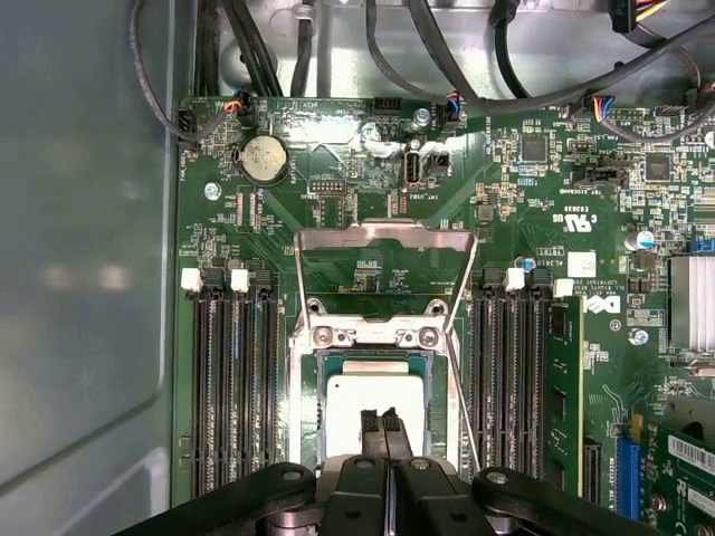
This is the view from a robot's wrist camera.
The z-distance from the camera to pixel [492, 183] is 20.0cm.
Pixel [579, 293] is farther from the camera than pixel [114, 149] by 5.0cm.
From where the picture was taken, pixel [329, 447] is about 19.0cm away.
